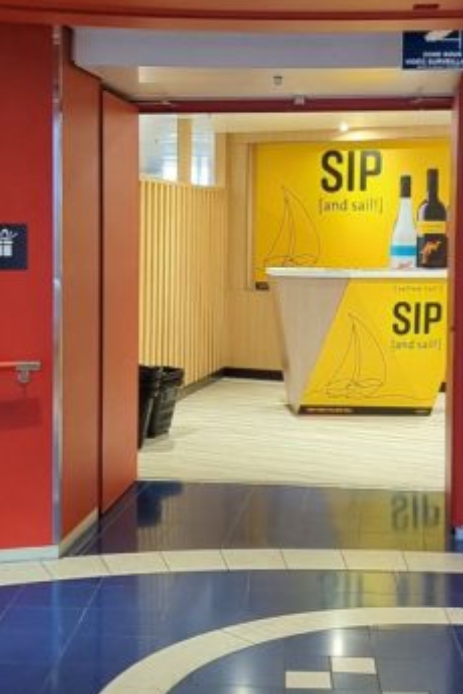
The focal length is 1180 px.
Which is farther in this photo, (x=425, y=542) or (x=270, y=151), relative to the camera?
(x=270, y=151)

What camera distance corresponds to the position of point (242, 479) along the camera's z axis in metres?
8.82

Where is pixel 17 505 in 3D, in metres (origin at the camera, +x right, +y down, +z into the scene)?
(-1.21, 0.89, 6.68)

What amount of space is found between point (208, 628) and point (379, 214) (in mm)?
9041

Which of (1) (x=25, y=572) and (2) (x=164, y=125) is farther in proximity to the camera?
(2) (x=164, y=125)

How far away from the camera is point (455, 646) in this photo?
17.6ft

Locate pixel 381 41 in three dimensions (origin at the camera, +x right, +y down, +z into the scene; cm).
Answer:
(86, -175, 676)

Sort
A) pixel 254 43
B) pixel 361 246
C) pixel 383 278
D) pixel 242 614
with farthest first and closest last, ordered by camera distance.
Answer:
pixel 361 246 > pixel 383 278 > pixel 254 43 > pixel 242 614

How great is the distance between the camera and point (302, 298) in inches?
470

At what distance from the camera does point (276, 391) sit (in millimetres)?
13601

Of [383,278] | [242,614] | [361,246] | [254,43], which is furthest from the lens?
[361,246]

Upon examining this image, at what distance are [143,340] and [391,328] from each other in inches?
98.9

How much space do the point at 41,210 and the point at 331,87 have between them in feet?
7.05

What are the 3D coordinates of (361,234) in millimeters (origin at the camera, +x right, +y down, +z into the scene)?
(1543, -1341, 14091)

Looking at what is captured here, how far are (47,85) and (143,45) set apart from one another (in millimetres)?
670

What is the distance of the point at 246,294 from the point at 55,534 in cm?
818

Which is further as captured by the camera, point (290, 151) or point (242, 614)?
point (290, 151)

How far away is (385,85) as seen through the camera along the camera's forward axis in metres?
7.53

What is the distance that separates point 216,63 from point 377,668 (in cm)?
355

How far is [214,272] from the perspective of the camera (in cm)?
1427

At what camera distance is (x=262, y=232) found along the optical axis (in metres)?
14.4

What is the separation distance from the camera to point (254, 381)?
47.6ft

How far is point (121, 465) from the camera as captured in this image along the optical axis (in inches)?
325
